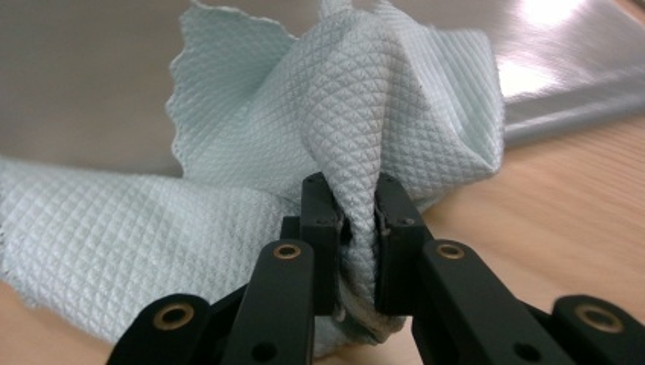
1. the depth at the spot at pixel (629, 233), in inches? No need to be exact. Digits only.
5
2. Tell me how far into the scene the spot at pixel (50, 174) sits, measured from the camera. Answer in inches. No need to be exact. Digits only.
4
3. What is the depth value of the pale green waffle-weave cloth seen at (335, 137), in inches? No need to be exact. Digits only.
4
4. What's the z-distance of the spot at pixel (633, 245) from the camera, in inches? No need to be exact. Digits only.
5
